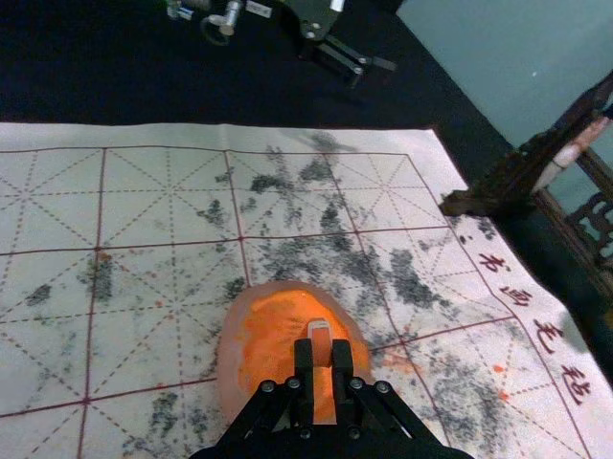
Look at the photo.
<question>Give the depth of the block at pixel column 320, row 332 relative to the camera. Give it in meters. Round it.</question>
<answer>Around 0.16 meters.</answer>
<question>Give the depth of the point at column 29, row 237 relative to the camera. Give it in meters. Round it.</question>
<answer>Around 0.25 meters.</answer>
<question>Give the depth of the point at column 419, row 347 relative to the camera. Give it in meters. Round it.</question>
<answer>Around 0.26 meters.</answer>
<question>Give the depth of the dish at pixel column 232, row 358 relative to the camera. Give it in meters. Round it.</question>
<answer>Around 0.22 meters.</answer>
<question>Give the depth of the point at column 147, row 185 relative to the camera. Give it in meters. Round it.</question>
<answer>Around 0.30 meters.</answer>
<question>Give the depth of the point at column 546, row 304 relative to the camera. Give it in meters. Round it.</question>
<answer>Around 0.30 meters.</answer>
